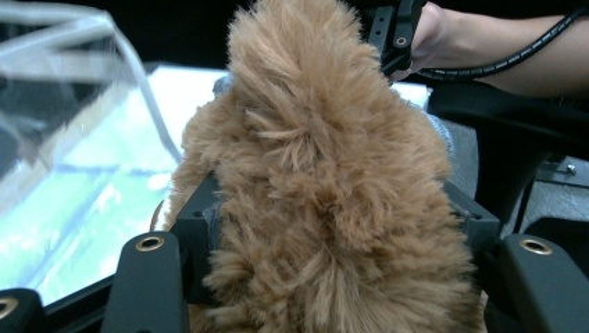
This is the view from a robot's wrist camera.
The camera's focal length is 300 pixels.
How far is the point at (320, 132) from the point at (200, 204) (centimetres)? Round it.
4

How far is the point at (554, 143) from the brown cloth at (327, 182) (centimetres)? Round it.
44

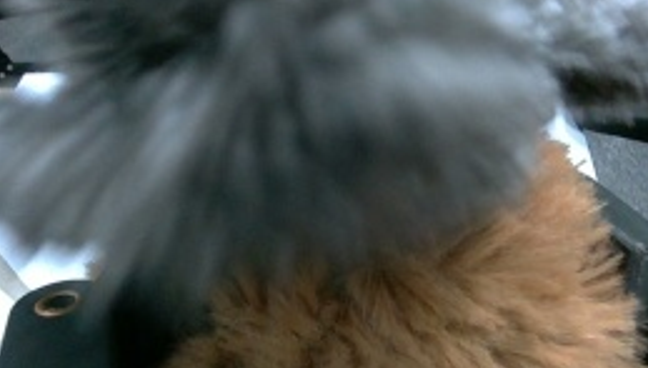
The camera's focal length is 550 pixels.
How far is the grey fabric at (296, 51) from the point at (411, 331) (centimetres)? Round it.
3

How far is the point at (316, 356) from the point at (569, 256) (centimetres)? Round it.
3

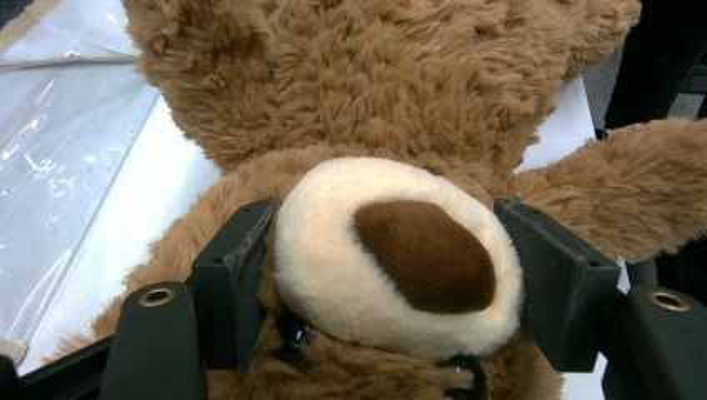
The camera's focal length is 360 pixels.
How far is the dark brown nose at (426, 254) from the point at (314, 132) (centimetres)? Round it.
10

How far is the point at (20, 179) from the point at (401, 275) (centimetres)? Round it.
31

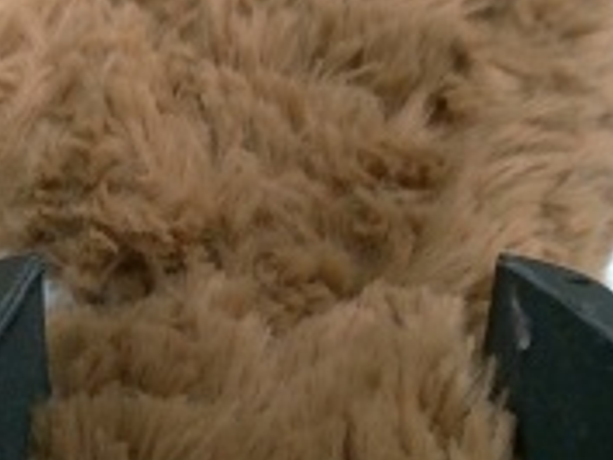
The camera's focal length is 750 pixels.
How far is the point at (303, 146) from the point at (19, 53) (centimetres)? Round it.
5

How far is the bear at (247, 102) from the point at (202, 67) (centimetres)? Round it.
1

